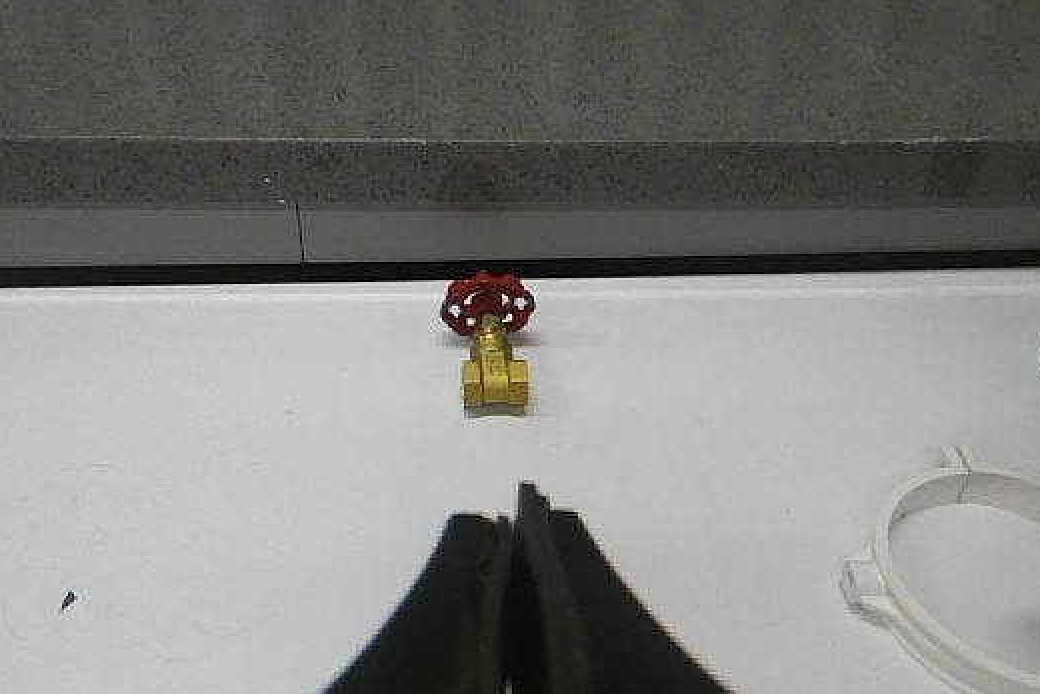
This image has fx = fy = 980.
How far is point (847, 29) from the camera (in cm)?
68.6
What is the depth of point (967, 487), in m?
0.472
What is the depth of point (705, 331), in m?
0.573
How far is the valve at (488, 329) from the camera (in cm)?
54.2
